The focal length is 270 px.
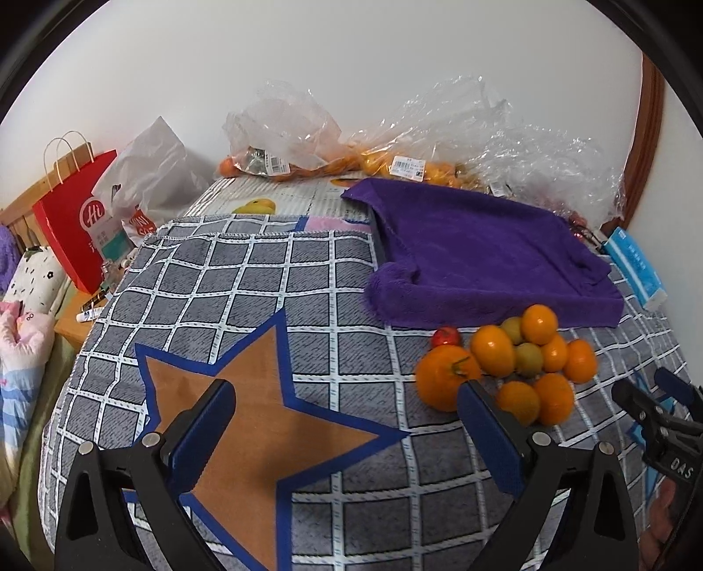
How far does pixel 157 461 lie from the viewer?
0.054m

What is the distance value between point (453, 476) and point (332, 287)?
0.553 feet

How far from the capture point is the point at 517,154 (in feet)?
1.101

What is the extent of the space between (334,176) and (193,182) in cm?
28.5

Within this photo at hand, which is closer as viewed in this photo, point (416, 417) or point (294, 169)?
point (416, 417)

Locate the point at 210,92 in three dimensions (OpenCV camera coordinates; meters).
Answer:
(-0.270, -0.421, 0.355)

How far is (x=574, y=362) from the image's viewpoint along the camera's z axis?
165 millimetres

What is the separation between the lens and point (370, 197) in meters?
0.276

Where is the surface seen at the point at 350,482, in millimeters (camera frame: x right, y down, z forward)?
(2, 96, 124)

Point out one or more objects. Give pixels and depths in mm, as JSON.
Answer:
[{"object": "orange star", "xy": [263, 408], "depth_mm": 152}]

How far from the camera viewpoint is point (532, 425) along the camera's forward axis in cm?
14.6

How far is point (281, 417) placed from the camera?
5.88 inches

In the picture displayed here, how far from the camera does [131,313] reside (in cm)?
18.6

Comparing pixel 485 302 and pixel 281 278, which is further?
pixel 281 278

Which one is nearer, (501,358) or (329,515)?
(329,515)

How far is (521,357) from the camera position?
0.175m

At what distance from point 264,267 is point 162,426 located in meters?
0.165

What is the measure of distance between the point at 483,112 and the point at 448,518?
0.557 m
